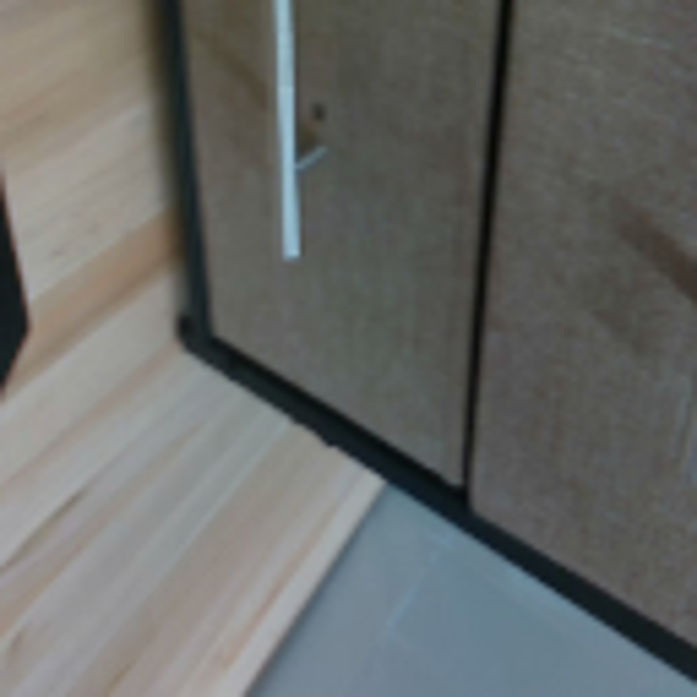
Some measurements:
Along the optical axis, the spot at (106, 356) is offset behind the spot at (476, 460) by 8 cm.
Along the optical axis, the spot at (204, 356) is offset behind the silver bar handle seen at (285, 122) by 12 cm.
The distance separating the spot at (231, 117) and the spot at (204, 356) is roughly 14 cm.
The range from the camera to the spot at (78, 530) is 46 cm.
